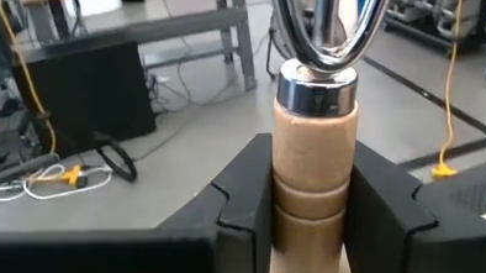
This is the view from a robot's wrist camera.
Q: How much space is there between your fingertips and the wooden handle at (x=312, y=140)?
A: 3.5 cm
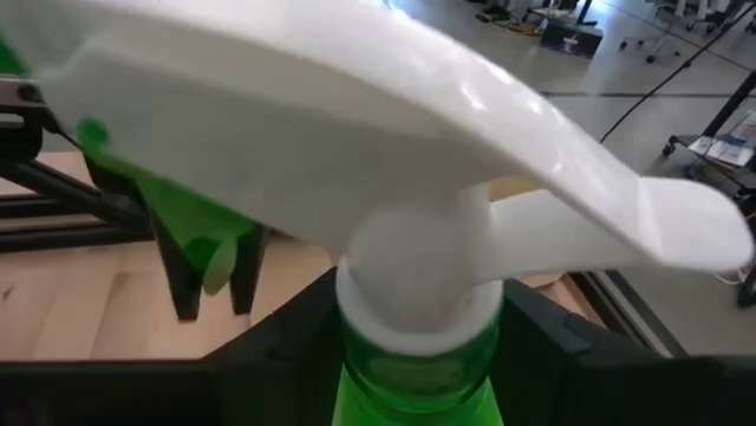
Q: How much space is there between your fingertips and the spray bottle?
A: 6.7 cm
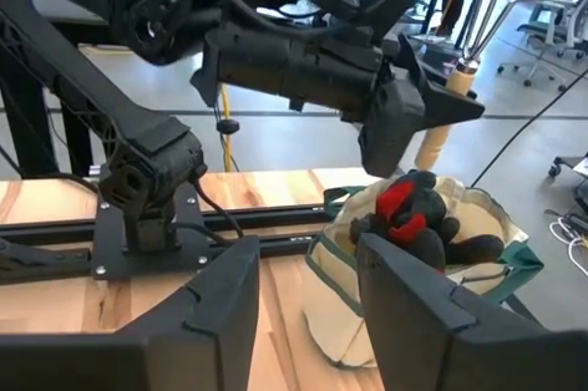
Q: How much space is there between your fingertips and the bag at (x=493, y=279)?
A: 31.1 cm
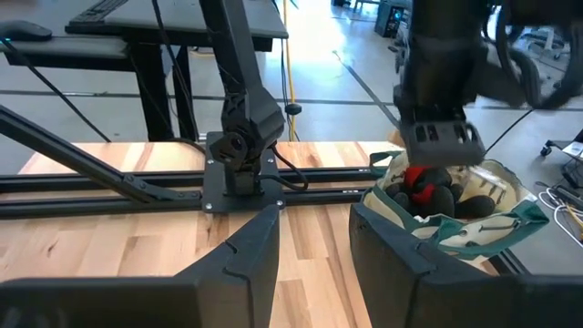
Q: How much space is there between your fingertips and the bag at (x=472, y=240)?
A: 29.0 cm
